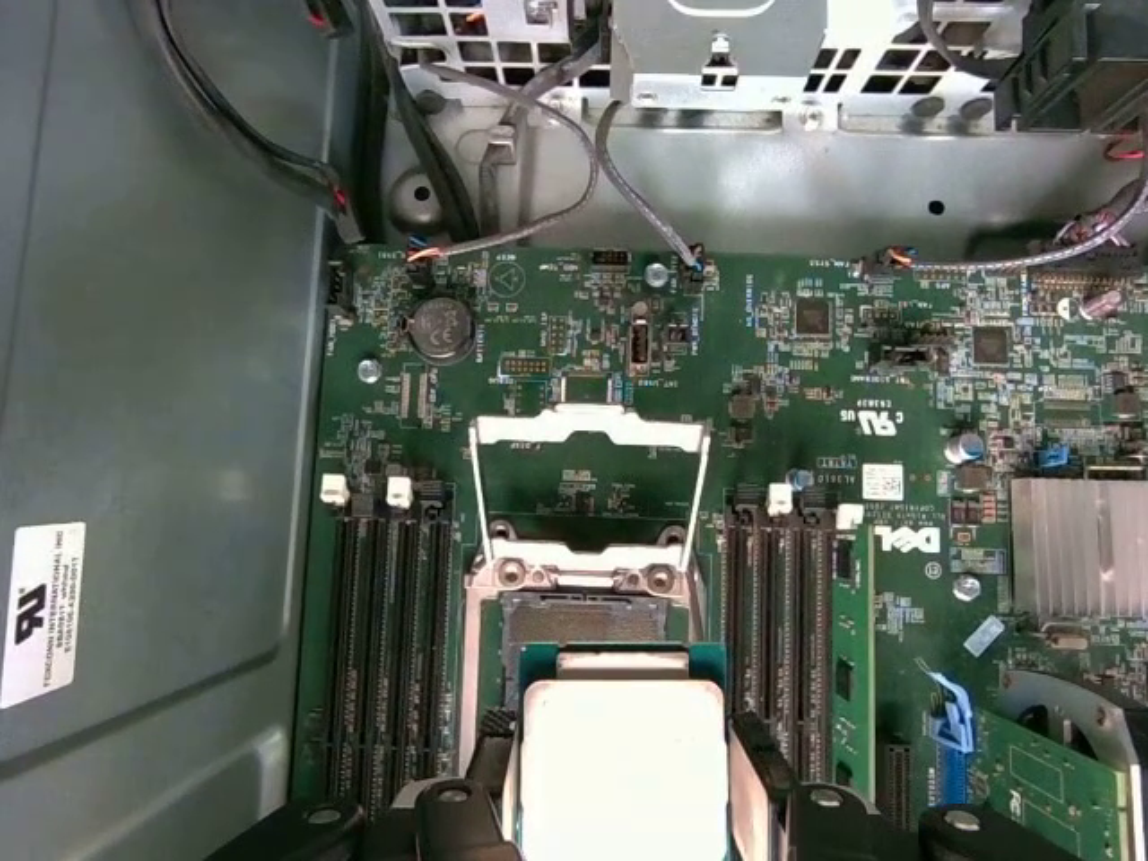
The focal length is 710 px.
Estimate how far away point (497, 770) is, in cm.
12.5
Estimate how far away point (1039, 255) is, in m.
0.221
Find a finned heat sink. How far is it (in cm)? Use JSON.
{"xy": [1077, 547], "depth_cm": 21.1}
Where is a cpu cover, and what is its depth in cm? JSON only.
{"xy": [621, 424], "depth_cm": 17.7}
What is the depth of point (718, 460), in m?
0.230
